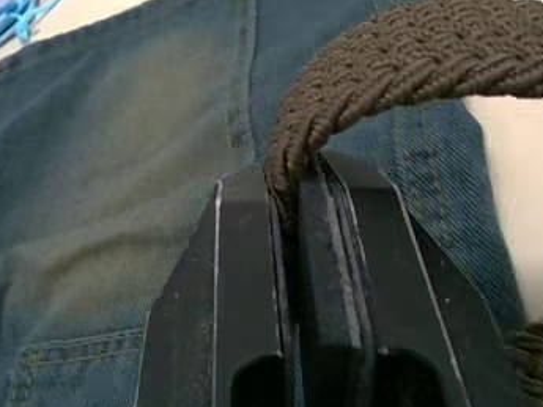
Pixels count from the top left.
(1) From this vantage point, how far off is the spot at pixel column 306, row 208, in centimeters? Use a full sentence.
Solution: The range from the camera to the spot at pixel column 306, row 208 is 7.4 cm.
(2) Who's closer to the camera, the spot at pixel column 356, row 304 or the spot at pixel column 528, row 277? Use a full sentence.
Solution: Of the spot at pixel column 356, row 304 and the spot at pixel column 528, row 277, the camera is closer to the spot at pixel column 356, row 304.
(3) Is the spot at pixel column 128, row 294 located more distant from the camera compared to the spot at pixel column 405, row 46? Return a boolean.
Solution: True
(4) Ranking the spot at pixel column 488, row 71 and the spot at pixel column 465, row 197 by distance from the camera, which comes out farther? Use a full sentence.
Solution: Between the spot at pixel column 488, row 71 and the spot at pixel column 465, row 197, the one lying at greater depth is the spot at pixel column 465, row 197.
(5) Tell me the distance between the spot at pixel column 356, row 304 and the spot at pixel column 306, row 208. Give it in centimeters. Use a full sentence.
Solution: The Euclidean distance from the spot at pixel column 356, row 304 to the spot at pixel column 306, row 208 measures 1.5 cm.
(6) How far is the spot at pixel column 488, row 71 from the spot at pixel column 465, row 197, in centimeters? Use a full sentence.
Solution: A string stretched from the spot at pixel column 488, row 71 to the spot at pixel column 465, row 197 would measure 9.5 cm.
